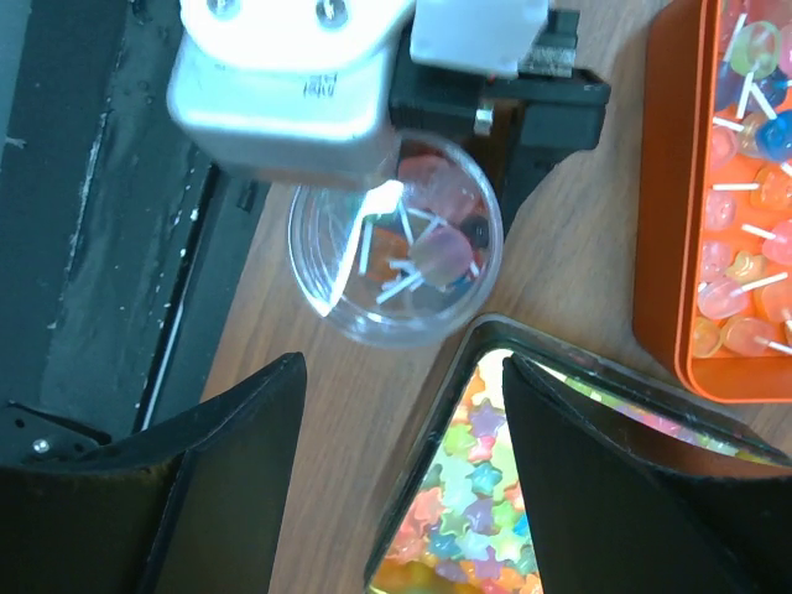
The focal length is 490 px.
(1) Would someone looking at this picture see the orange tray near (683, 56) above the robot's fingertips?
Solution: yes
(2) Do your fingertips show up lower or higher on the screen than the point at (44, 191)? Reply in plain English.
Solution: The fingertips are lower in the photo.
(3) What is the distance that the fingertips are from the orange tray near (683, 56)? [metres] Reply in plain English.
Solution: roughly 0.176 m
